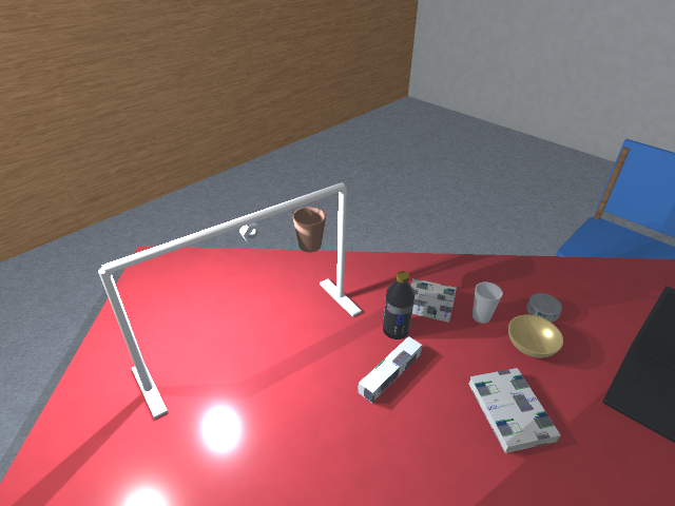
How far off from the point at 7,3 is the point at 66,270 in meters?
1.301

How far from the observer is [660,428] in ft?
3.332

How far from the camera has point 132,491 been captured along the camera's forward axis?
0.905m

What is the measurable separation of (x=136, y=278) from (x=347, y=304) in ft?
2.053

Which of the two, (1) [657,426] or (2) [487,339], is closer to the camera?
(1) [657,426]

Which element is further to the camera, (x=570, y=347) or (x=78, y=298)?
(x=78, y=298)

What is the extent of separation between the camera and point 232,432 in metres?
1.005

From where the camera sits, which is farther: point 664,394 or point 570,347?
point 570,347

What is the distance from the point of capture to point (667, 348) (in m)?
1.136

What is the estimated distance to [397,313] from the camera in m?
1.161

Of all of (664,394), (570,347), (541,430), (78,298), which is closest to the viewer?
(541,430)

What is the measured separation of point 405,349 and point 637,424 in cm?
52.4

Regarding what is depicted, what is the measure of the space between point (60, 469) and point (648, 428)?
1228mm

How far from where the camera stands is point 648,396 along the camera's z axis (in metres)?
1.078

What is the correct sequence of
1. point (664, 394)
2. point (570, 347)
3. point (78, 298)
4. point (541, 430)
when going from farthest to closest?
point (78, 298) > point (570, 347) > point (664, 394) > point (541, 430)

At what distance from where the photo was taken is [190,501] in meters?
0.893

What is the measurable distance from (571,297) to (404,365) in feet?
1.887

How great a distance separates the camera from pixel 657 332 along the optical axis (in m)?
1.137

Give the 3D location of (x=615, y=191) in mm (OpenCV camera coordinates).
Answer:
(1244, -276, 2117)

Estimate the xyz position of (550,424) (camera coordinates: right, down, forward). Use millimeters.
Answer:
(452, 364, 1005)

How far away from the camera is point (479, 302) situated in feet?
4.017

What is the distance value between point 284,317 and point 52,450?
0.583 meters

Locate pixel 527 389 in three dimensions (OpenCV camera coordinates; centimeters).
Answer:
(43.2, 31.0, 107.3)
